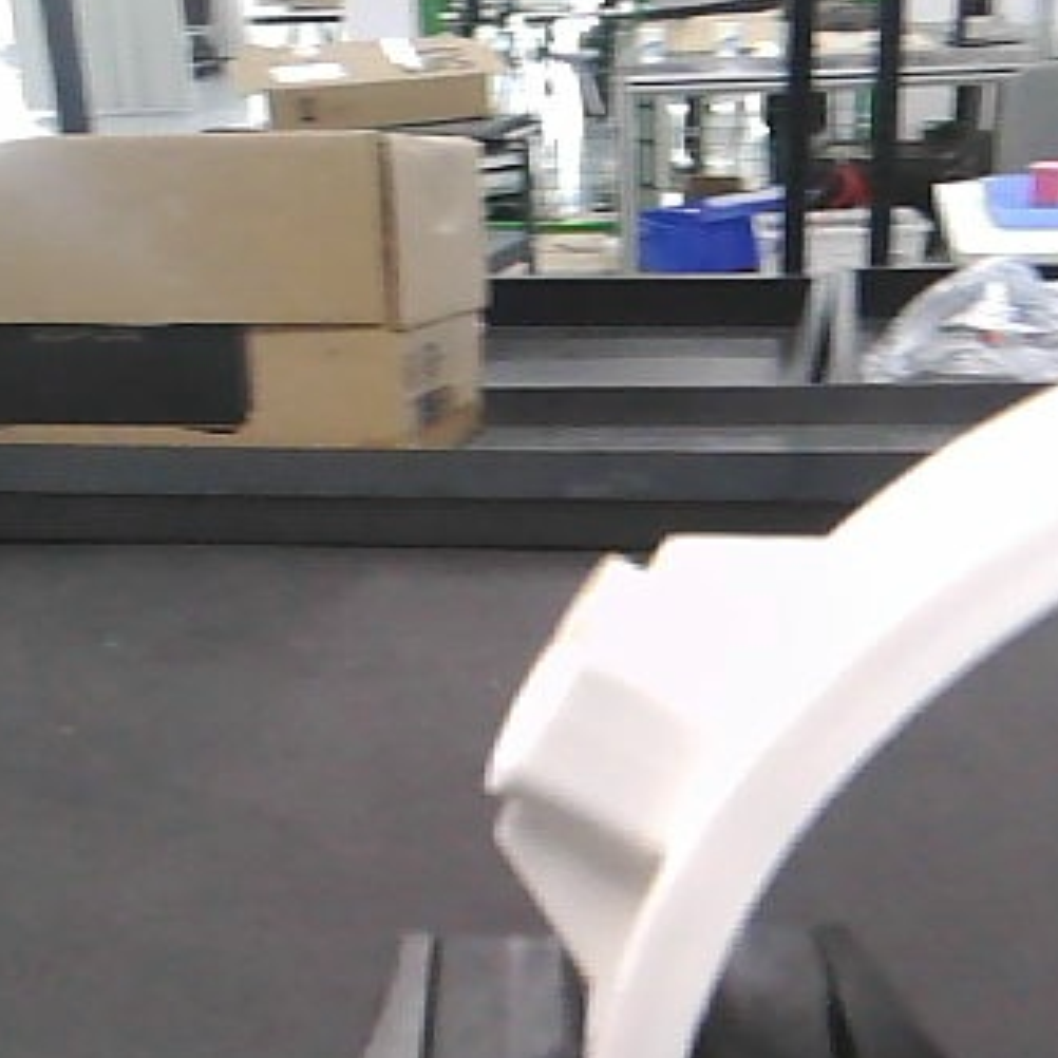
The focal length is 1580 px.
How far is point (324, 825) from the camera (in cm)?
80.4
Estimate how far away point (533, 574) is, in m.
1.076
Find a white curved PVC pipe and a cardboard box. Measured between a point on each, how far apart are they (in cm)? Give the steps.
White curved PVC pipe: pixel (711, 688), depth ≈ 9.1 cm
Cardboard box: pixel (204, 289), depth ≈ 109.3 cm
Gap across the image ≈ 37.5 cm
Depth gap = 109.3 - 9.1 = 100.2 cm
Straight-line distance = sqrt(gap across the image^2 + depth gap^2) = sqrt(37.5^2 + 100.2^2) = 107.0 cm
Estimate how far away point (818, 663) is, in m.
0.086
